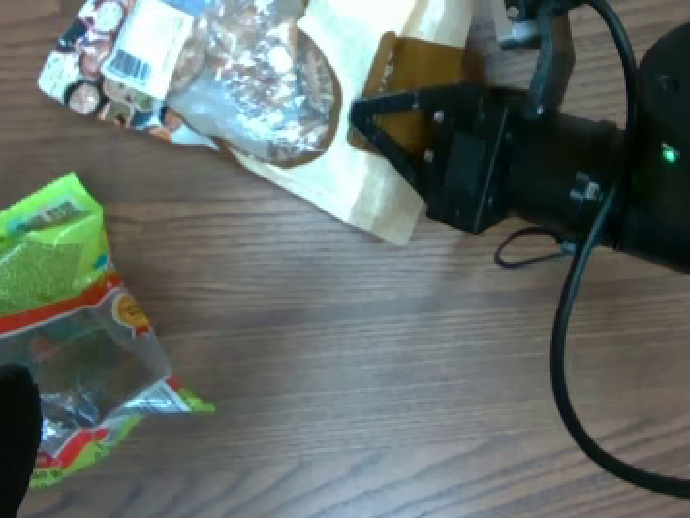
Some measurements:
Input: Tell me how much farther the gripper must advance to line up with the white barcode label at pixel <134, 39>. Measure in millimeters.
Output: 259 mm ahead.
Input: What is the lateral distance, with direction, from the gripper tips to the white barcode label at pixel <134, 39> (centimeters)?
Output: That's 12.0 cm left.
